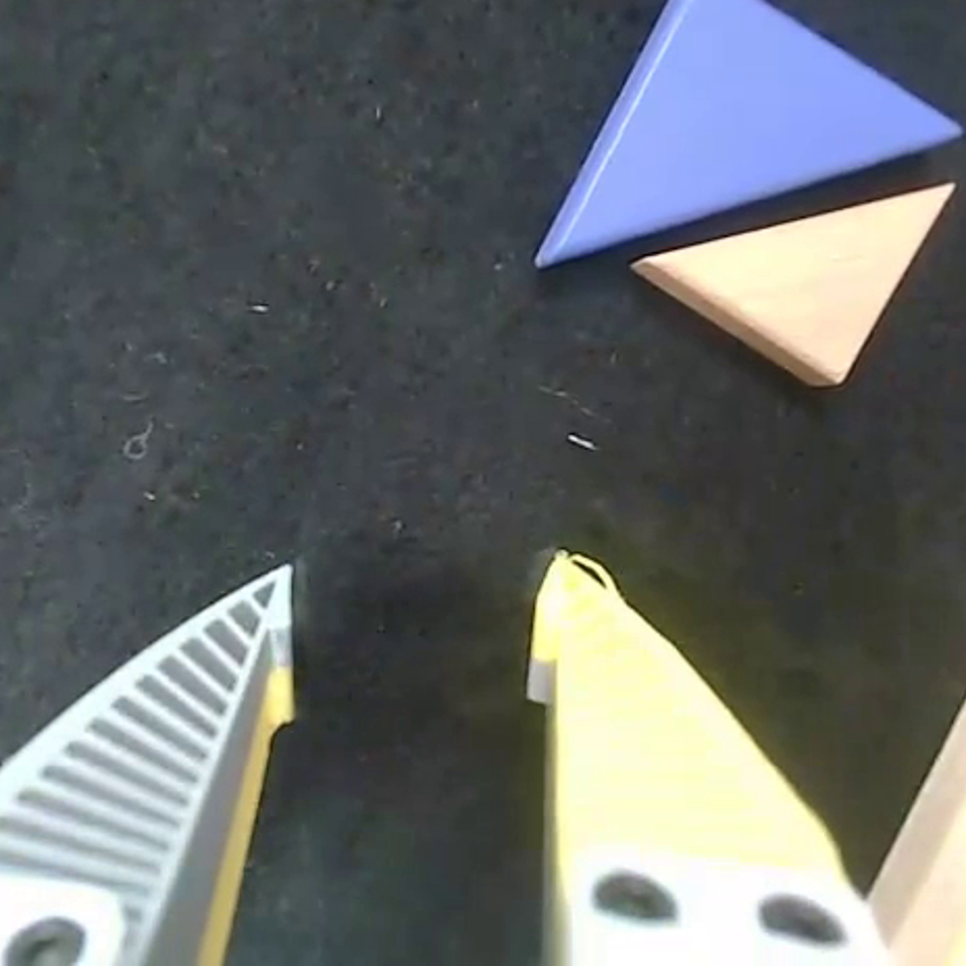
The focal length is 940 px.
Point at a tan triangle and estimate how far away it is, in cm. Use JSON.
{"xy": [804, 277], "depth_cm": 13.9}
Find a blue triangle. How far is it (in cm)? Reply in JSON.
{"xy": [742, 111], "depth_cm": 13.8}
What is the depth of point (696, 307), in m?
0.143
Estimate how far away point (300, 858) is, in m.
0.143
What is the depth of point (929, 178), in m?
0.147
